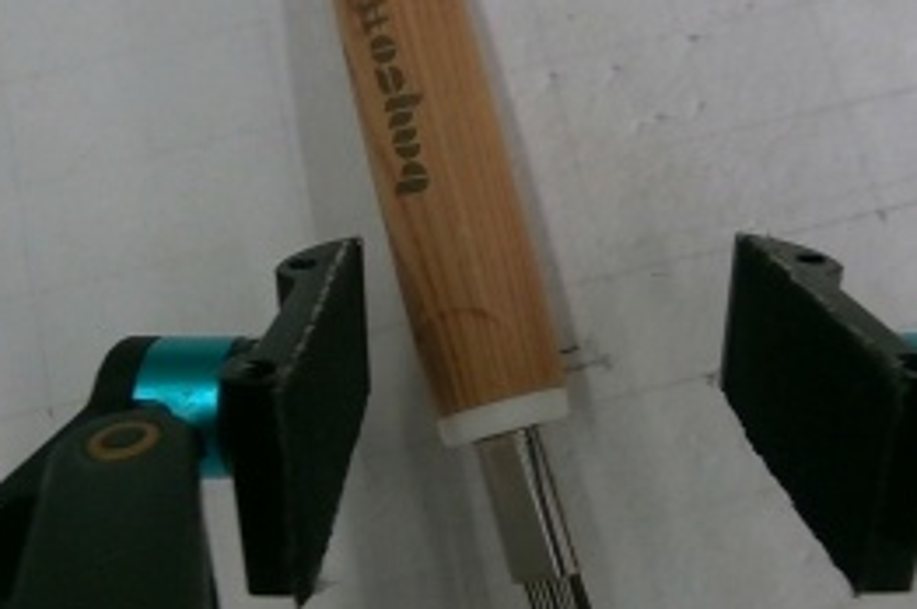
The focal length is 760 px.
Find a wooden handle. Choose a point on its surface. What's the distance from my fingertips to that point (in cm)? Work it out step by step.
Where the fingertips would meet: at (528, 309), depth ~ 11.2 cm
Wooden handle: at (425, 99), depth ~ 10.9 cm
Ahead = object depth - fingertip depth = 10.9 - 11.2 = -0.3 cm
Right of the fingertips ~ -1.5 cm
Down from the fingertips ~ -3.0 cm
Total distance = sqrt(ahead**2 + right**2 + down**2) = sqrt((-0.3)**2 + (-1.5)**2 + (-3.0)**2) = 3.4 cm
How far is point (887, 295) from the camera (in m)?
0.124
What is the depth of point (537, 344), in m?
0.103
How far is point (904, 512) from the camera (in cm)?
6.9
